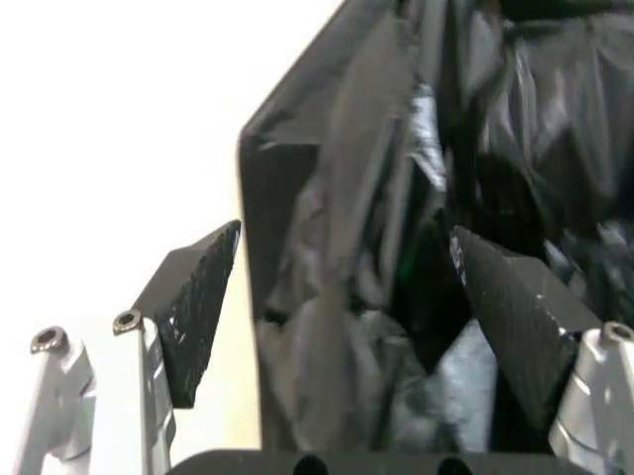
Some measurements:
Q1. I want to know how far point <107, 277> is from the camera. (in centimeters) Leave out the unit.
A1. 24.1

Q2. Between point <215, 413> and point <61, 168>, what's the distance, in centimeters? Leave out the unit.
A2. 19.4

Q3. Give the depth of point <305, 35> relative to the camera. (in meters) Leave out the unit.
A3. 0.229

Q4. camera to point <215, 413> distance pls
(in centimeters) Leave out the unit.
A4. 29.8

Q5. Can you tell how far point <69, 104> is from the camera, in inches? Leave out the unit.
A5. 8.1

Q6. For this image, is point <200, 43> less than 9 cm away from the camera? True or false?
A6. false

